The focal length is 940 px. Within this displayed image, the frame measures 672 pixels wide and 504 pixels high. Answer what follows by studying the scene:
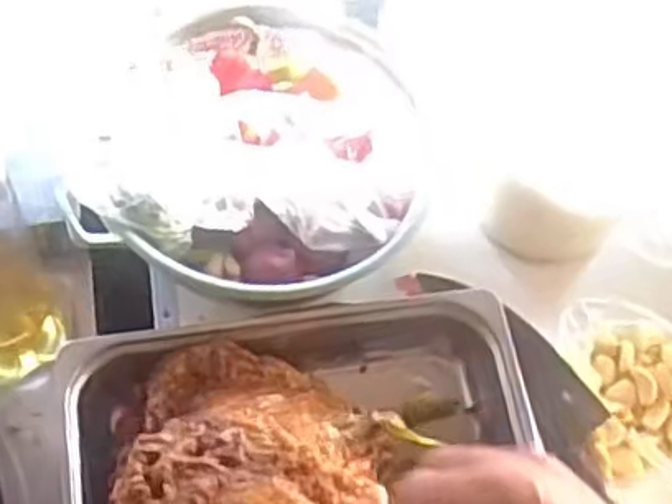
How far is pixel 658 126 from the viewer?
95.9 cm

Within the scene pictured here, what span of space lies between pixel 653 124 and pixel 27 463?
0.67m

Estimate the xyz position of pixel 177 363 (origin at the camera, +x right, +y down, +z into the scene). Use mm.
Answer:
(-114, 80, 661)

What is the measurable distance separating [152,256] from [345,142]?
0.590 feet

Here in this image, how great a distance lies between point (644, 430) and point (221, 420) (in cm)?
31.4

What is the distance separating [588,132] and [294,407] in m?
0.50

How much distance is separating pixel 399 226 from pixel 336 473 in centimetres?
19.2

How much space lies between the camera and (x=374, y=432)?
0.64 m

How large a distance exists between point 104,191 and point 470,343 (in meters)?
0.28

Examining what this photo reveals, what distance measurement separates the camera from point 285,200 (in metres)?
0.70

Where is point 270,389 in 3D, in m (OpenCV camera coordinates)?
(-0.047, 0.100, 0.671)

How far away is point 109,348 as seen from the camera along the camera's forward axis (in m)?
0.64

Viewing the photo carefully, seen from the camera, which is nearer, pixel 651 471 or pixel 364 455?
pixel 364 455

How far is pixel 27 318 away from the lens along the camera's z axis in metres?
0.73

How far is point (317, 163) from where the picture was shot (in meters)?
0.72

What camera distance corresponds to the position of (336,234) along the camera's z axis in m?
0.71

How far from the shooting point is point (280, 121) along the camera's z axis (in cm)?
72.9

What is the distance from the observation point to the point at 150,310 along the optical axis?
739mm

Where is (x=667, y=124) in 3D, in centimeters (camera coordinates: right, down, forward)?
(31.8, -12.1, 95.3)
